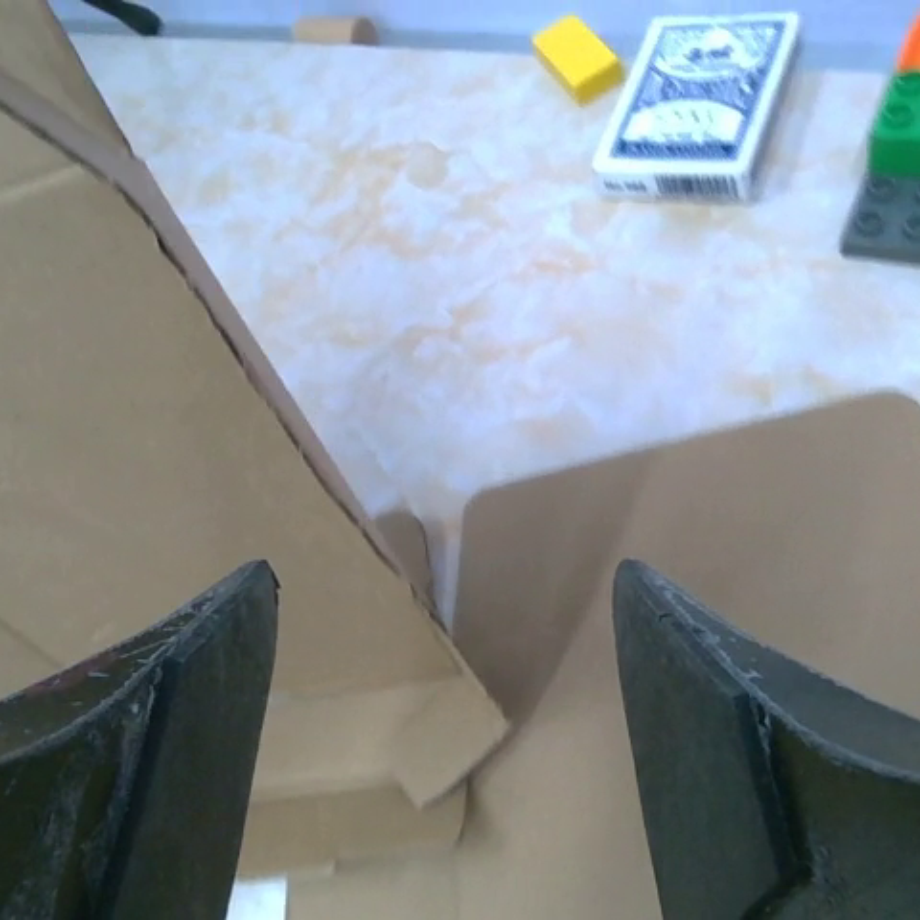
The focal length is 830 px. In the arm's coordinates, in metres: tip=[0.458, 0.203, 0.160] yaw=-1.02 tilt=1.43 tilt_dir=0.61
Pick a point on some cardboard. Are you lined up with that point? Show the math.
Cardboard: pixel (2, 401)
Going straight down, the gripper lands at: (606, 748)
Gap right in the image: about -0.104 m
Gap up in the image: about 0.052 m
Image right, in the arm's axes = (cos(yaw), sin(yaw)) = (cos(-1.02), sin(-1.02)) = (0.523, -0.852)
Image up, in the arm's axes = (-sin(yaw), cos(yaw)) = (0.852, 0.523)
Move = gap right * image right + gap up * image up = -0.104 * (0.523, -0.852) + 0.052 * (0.852, 0.523) = (-0.010, 0.116) m
Goal = tip + move = (0.458, 0.203) + (-0.010, 0.116) = (0.448, 0.319) m
Length of the move = sqrt((-0.010)^2 + 0.116^2) = 0.116 m
Lined up (within 0.02 m)? 0.116 >= 0.02, so no
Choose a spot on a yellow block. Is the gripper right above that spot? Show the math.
Yellow block: pixel (577, 58)
Going straight down, the gripper lands at: (606, 748)
Gap right in the image: about 0.020 m, after correcting for the viewing angle (in raw pixels, the point is left of the landing spot)
Gap up in the image: about 0.311 m
Image right, in the arm's axes = (cos(yaw), sin(yaw)) = (cos(-1.02), sin(-1.02)) = (0.523, -0.852)
Image up, in the arm's axes = (-sin(yaw), cos(yaw)) = (0.852, 0.523)
Move = gap right * image right + gap up * image up = 0.020 * (0.523, -0.852) + 0.311 * (0.852, 0.523) = (0.275, 0.146) m
Goal = tip + move = (0.458, 0.203) + (0.275, 0.146) = (0.733, 0.349) m
Length of the move = sqrt(0.275^2 + 0.146^2) = 0.311 m
Lined up (within 0.02 m)? 0.311 >= 0.02, so no
